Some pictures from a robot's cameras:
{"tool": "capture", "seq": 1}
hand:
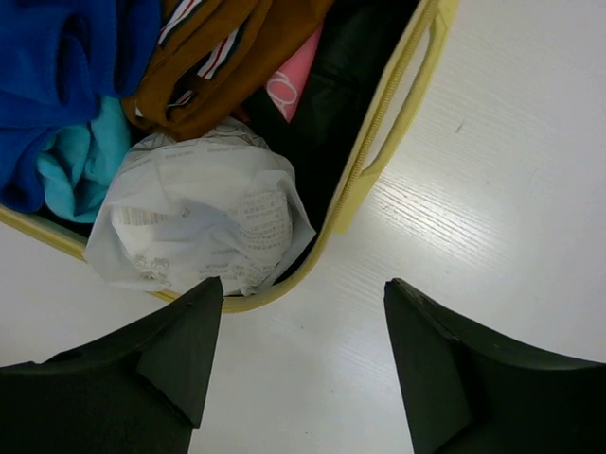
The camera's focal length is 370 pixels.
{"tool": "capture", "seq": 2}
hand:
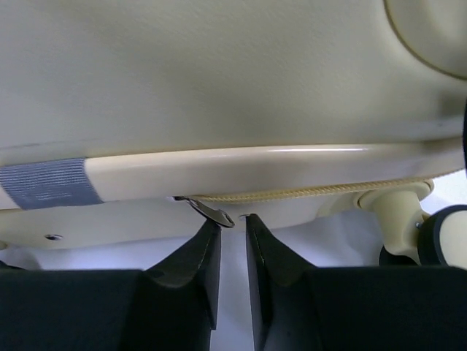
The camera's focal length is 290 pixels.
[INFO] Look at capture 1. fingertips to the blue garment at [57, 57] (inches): 9
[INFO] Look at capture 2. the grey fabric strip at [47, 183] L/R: left
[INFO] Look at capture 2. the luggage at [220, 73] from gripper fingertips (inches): 4
